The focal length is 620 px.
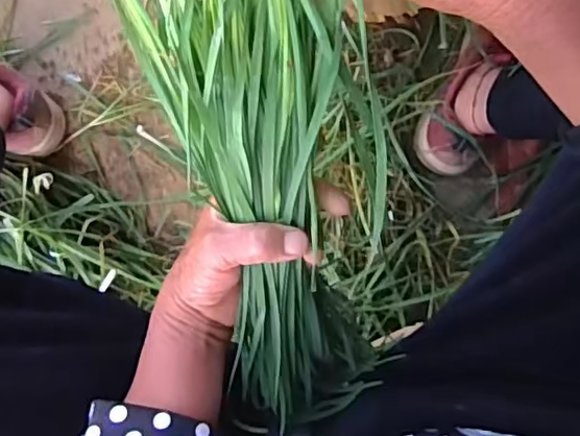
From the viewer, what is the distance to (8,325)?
45.6cm

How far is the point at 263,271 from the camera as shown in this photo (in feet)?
1.359

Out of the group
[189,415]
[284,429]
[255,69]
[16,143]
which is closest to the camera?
[255,69]

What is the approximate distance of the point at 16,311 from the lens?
0.459m

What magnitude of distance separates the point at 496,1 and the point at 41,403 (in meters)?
0.394

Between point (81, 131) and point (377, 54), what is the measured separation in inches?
15.77

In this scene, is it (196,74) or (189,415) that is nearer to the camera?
(196,74)

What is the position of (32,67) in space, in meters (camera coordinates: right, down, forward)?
(-0.336, -0.197, 0.787)

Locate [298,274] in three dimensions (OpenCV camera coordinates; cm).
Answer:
(0.5, 3.6, 41.3)

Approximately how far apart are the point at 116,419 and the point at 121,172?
1.522 feet

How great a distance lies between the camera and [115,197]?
790mm

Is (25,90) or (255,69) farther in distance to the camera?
(25,90)

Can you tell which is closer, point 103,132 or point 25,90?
point 25,90

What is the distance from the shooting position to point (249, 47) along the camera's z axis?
35.3cm

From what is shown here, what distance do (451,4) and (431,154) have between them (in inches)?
19.74

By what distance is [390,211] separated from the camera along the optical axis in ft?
2.623

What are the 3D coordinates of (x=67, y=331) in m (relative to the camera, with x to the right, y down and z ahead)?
(-0.165, 0.083, 0.468)

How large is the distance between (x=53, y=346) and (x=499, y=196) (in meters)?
0.591

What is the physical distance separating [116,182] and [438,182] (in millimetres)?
420

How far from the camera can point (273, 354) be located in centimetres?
43.4

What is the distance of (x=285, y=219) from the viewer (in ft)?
1.289

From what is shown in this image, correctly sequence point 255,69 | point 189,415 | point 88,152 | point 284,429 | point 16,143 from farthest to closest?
point 88,152, point 16,143, point 284,429, point 189,415, point 255,69

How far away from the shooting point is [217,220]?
408 millimetres
